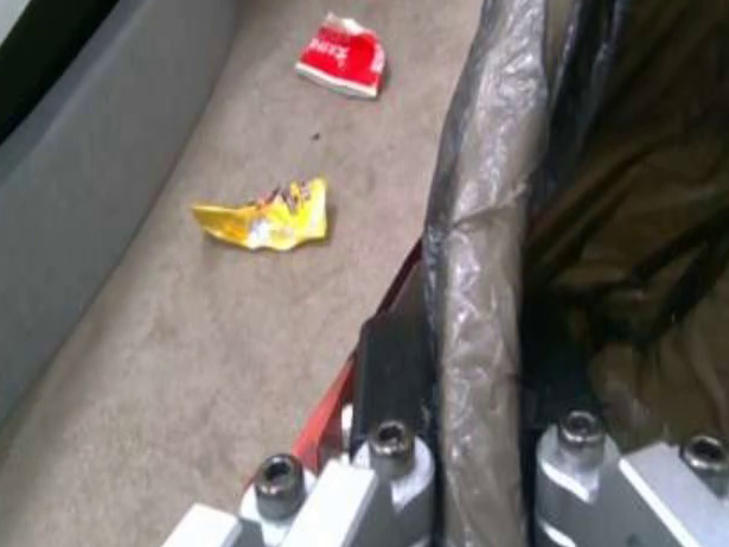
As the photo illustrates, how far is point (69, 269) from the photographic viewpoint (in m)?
0.84

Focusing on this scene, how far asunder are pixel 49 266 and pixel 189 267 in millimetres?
183

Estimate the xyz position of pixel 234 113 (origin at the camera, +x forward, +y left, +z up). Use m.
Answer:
(1.091, 0.234, 0.218)

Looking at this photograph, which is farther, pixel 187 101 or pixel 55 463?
pixel 187 101

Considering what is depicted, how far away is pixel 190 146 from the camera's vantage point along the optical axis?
1.05 metres

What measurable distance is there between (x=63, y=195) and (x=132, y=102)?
161 millimetres

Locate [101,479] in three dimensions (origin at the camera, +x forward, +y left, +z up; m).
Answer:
(0.748, 0.325, -0.193)

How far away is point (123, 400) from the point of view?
2.625 feet

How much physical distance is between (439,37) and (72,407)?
2.498ft

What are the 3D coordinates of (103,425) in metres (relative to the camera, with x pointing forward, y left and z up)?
(0.785, 0.337, -0.149)

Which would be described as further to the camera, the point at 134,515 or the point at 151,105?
the point at 151,105

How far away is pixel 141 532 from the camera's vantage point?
2.334 feet

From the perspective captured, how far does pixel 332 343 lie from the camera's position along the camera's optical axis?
792mm

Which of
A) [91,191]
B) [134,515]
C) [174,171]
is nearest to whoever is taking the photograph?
[134,515]

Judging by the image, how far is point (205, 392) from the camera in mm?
793

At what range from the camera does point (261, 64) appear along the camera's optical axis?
3.809 feet

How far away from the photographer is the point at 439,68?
1043 mm

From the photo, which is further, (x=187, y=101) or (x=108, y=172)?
(x=187, y=101)

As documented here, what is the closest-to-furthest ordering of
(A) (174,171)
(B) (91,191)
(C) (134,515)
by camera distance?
(C) (134,515) < (B) (91,191) < (A) (174,171)

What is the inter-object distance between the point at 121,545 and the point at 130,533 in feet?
0.04

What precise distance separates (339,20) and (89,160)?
0.48 metres

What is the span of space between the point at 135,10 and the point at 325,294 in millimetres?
435

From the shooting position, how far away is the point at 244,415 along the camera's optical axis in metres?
0.77
